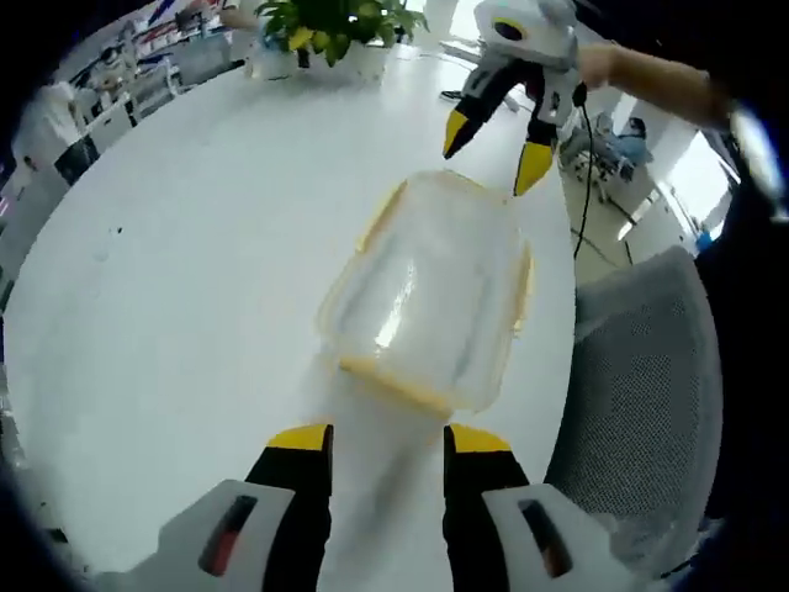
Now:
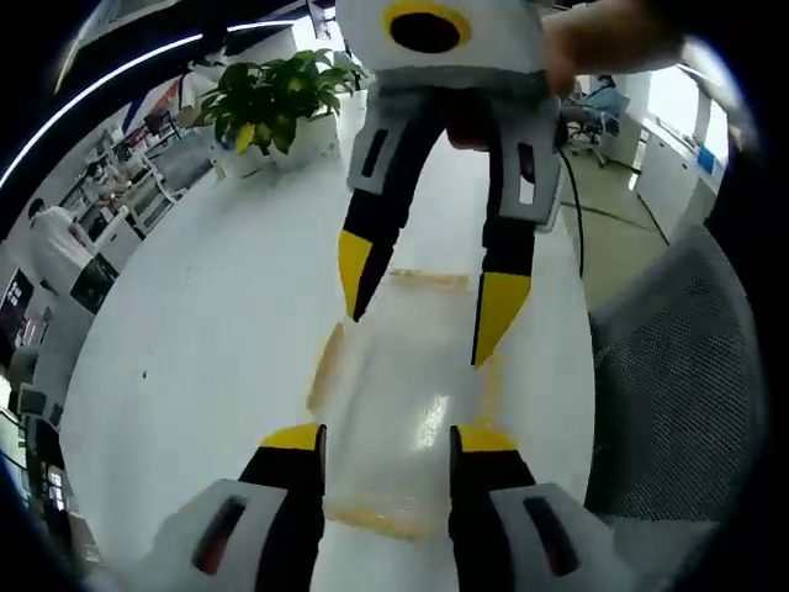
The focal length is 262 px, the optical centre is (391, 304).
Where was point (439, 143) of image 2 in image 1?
hidden
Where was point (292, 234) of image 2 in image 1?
[322, 133]
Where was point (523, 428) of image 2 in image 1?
[517, 353]
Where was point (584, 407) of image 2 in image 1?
[566, 355]
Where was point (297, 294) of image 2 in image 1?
[320, 180]
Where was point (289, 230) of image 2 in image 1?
[318, 129]
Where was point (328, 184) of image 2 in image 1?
[364, 106]
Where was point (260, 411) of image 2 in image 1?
[254, 280]
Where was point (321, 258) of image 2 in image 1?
[349, 158]
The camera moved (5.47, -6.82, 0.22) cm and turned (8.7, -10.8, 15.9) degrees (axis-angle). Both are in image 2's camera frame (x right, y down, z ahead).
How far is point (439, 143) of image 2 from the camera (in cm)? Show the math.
Match in image 1: hidden, so can't triangulate
Depth ≈ 50.1 cm
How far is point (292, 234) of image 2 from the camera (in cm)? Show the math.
Match in image 1: (322, 133)
Lens distortion: too large to triangulate
Depth ≈ 37.9 cm
